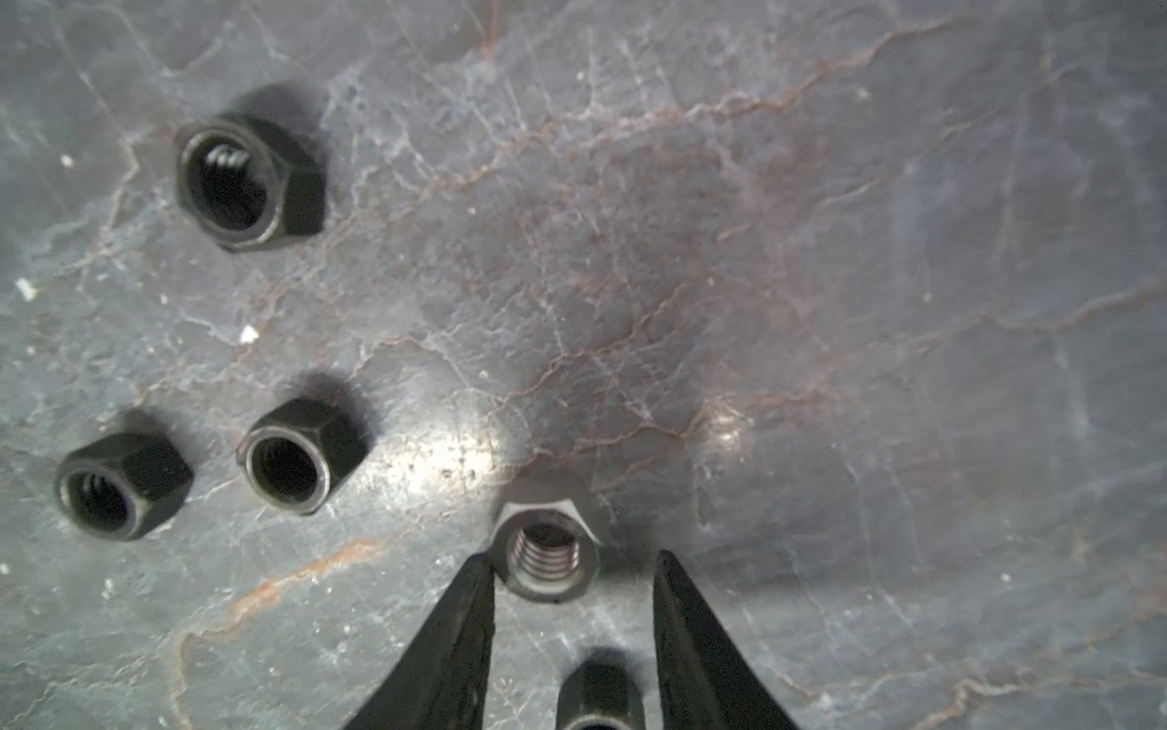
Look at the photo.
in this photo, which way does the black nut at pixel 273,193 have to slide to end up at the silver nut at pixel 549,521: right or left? right
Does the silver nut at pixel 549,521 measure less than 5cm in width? yes
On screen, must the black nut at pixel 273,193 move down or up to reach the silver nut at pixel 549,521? down
